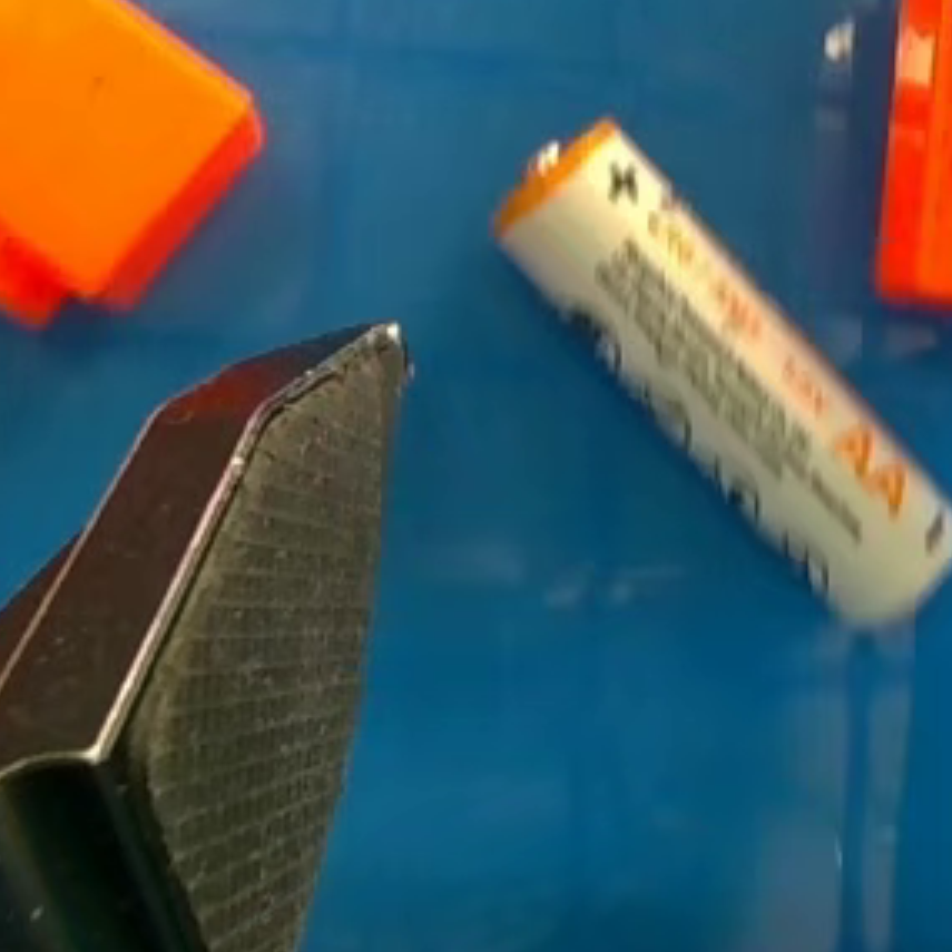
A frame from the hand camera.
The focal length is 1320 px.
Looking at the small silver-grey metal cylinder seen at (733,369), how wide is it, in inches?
0.6 inches
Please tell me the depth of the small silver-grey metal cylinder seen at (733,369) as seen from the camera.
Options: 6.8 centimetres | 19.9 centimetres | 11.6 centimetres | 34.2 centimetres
11.6 centimetres
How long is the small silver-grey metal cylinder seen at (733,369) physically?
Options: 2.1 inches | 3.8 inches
2.1 inches
